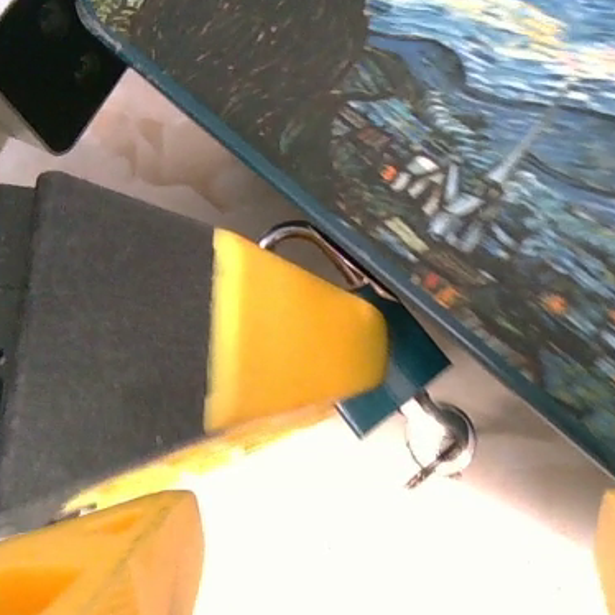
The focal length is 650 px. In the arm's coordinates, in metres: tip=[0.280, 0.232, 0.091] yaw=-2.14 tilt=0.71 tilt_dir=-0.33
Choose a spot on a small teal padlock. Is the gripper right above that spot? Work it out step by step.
Small teal padlock: pixel (416, 357)
Where the gripper would land: (461, 482)
Offset right in the picture ≈ -0.003 m
Offset up in the picture ≈ 0.027 m
Picture right, in the arm's axes = (cos(yaw), sin(yaw)) = (cos(-2.14), sin(-2.14)) = (-0.539, -0.842)
Picture up, in the arm's axes = (-sin(yaw), cos(yaw)) = (0.842, -0.539)
Move = offset right × picture right + offset up × picture up = -0.003 × (-0.539, -0.842) + 0.027 × (0.842, -0.539) = (0.024, -0.012) m
New position = tip + move = (0.280, 0.232) + (0.024, -0.012) = (0.304, 0.220) m
Distance to move = √(0.024² + (-0.012)²) = 0.027 m
Lined up (within 0.02 m)? 0.027 ≥ 0.02, so no
